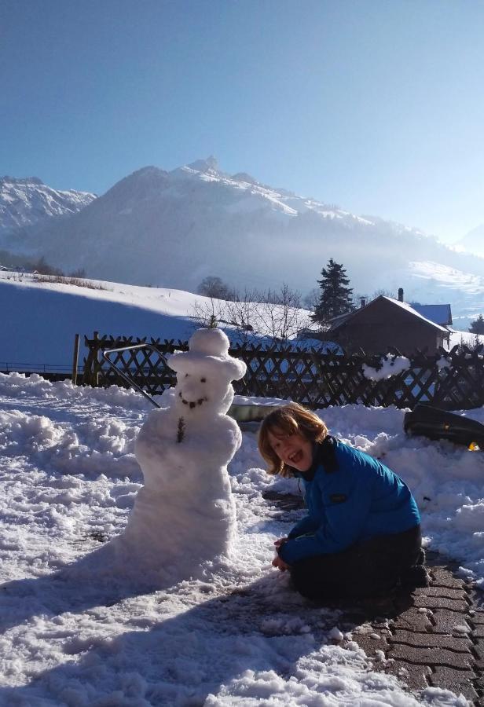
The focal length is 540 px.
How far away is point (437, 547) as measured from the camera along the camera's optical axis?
3916mm

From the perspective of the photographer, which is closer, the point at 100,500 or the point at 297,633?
the point at 297,633

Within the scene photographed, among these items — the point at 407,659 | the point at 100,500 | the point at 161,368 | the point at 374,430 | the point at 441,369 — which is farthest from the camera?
the point at 161,368

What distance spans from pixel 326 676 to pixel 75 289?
134 ft

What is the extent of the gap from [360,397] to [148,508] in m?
8.95

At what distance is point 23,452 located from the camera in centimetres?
629

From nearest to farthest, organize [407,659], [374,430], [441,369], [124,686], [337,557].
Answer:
[124,686], [407,659], [337,557], [374,430], [441,369]

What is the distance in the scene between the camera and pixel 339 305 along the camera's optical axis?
41.5m

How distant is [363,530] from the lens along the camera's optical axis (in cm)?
292

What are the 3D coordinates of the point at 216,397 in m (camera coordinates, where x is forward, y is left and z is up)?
(3.63, 0.17, -0.29)

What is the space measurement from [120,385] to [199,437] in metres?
11.0

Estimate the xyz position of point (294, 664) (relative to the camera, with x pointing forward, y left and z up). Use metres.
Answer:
(2.28, -0.22, -1.31)

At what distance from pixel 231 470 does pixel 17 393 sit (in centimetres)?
586

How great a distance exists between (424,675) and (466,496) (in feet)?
8.97

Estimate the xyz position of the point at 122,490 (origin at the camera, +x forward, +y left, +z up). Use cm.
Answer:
(523, 115, -132)

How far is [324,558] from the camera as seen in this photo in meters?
2.91

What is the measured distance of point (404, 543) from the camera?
116 inches

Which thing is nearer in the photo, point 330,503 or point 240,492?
point 330,503

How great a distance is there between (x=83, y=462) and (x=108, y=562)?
9.28ft

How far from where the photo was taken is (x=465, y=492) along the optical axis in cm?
501

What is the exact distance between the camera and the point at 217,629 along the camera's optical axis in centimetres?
262

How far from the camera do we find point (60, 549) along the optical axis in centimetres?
367

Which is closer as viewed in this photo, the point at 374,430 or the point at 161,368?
the point at 374,430
